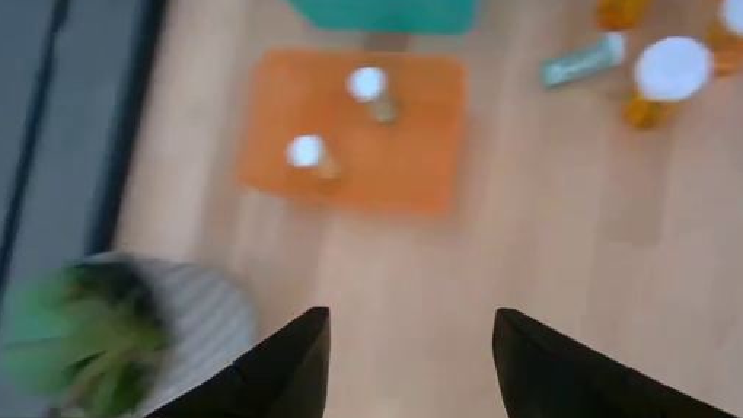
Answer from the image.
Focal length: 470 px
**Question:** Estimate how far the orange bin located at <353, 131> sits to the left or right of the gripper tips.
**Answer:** Approximately 0.026 meters left.

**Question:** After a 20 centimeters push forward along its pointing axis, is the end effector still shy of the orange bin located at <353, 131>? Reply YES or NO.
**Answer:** YES

